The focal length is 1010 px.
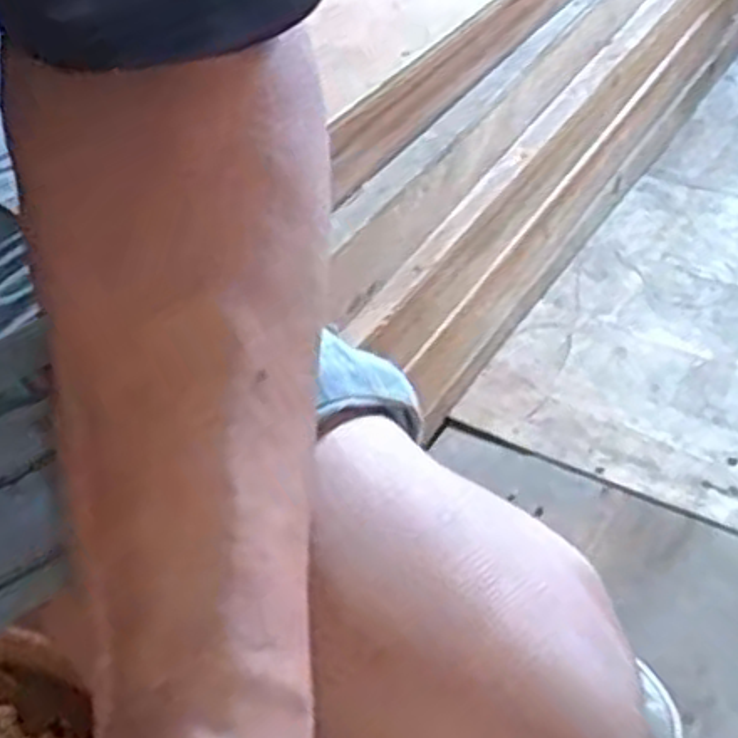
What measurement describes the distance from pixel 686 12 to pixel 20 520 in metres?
1.181

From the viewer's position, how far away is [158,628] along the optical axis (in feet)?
0.729

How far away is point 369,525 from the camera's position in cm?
27.2

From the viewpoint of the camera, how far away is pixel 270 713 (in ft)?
0.711

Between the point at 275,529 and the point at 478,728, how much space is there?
76 mm

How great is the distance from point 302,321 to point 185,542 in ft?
0.178

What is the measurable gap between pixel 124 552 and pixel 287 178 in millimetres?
91

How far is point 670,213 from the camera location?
1132mm

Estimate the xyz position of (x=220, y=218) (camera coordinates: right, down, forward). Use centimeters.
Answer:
(-3.4, -3.5, 23.8)

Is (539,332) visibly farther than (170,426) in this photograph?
Yes

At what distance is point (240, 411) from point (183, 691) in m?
0.056

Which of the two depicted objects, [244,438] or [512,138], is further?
[512,138]

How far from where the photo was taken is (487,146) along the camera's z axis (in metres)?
0.833

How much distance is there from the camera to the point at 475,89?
81.8 centimetres

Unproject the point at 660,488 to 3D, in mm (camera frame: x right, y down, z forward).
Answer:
(229, 94, 794)

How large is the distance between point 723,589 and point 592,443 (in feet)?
0.531

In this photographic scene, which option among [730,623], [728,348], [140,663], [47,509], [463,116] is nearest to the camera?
[140,663]

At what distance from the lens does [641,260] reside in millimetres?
1026

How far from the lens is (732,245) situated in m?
1.052

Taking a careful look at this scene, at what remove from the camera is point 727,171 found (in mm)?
1175

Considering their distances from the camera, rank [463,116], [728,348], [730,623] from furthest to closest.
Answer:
[728,348] → [463,116] → [730,623]

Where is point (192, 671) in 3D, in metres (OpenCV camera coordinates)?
(-0.034, 0.059, 0.216)

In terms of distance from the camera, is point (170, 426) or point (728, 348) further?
point (728, 348)
